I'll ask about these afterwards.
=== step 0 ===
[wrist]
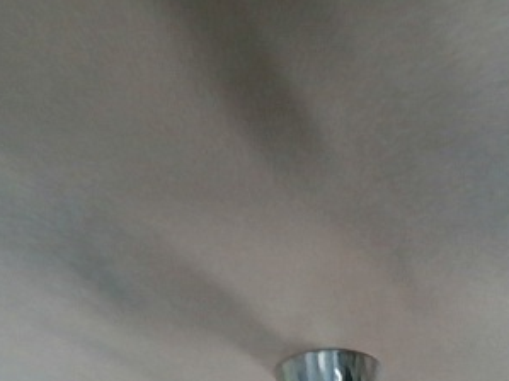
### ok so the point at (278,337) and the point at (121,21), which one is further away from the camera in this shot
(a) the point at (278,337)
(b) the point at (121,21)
(a) the point at (278,337)

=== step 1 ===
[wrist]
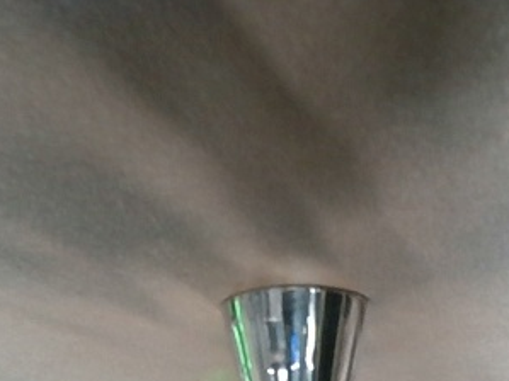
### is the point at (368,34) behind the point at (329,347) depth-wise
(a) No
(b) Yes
(a) No

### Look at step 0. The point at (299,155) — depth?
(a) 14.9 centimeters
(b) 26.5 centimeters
(a) 14.9 centimeters

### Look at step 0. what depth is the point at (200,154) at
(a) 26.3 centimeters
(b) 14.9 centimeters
(b) 14.9 centimeters

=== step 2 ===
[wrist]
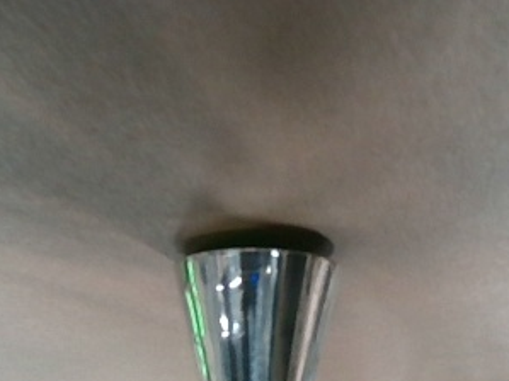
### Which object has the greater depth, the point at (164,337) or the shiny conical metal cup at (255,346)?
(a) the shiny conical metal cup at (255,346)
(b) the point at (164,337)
(b) the point at (164,337)

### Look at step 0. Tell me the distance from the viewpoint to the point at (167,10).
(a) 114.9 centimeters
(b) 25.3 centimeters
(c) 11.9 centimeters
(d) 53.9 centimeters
(c) 11.9 centimeters

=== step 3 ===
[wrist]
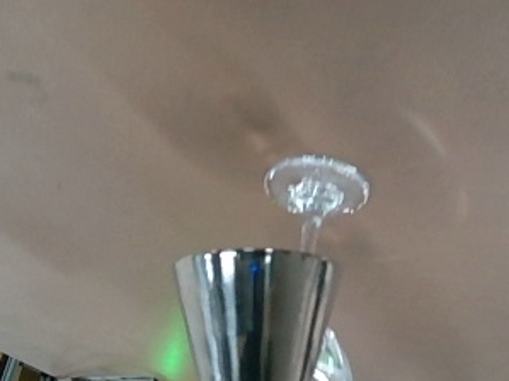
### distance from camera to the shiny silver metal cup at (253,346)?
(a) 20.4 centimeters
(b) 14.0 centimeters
(b) 14.0 centimeters

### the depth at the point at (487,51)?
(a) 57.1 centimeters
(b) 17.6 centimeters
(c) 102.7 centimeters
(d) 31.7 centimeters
(d) 31.7 centimeters

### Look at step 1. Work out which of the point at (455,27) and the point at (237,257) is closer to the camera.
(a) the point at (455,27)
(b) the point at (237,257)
(a) the point at (455,27)

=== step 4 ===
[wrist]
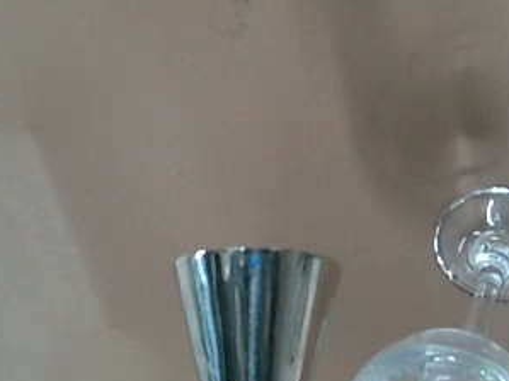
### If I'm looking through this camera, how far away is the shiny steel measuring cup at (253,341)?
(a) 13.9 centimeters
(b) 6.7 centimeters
(a) 13.9 centimeters

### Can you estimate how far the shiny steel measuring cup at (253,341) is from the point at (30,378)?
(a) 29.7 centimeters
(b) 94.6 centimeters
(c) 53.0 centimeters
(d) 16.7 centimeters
(c) 53.0 centimeters

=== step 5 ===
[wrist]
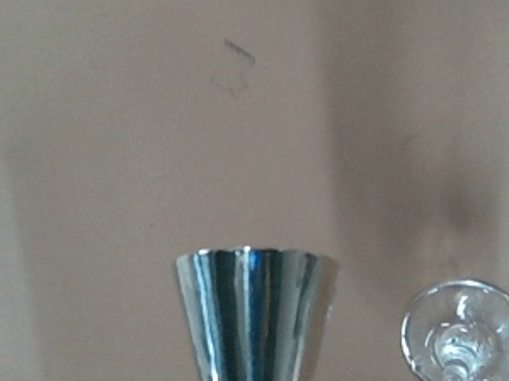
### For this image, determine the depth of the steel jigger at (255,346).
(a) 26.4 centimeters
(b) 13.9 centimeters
(b) 13.9 centimeters

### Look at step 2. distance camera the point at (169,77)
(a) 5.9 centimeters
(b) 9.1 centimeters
(b) 9.1 centimeters

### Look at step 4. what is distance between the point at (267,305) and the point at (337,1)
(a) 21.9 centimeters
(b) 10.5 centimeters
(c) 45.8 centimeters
(a) 21.9 centimeters

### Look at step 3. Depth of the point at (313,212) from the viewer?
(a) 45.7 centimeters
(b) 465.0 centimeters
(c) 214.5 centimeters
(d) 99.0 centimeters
(a) 45.7 centimeters

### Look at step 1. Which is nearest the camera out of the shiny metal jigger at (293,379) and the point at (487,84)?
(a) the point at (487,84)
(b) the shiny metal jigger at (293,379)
(a) the point at (487,84)

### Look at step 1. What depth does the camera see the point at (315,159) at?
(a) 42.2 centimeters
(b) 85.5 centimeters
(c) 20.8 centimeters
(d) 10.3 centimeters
(d) 10.3 centimeters

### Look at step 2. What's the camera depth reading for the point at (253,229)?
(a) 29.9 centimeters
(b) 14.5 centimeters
(b) 14.5 centimeters

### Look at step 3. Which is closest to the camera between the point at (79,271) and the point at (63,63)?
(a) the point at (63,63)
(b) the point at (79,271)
(a) the point at (63,63)

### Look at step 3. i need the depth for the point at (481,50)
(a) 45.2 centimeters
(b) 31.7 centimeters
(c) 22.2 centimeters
(b) 31.7 centimeters

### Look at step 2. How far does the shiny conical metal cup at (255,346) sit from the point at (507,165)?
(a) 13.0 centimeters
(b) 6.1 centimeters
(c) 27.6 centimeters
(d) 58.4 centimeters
(b) 6.1 centimeters

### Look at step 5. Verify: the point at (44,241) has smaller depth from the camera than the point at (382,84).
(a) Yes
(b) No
(b) No

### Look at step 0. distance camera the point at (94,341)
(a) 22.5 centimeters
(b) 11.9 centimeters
(a) 22.5 centimeters

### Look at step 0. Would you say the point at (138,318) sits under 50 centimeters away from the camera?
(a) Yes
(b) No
(a) Yes

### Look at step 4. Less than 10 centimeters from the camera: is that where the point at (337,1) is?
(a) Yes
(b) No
(b) No

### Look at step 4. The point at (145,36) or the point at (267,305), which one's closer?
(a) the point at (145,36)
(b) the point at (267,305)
(b) the point at (267,305)

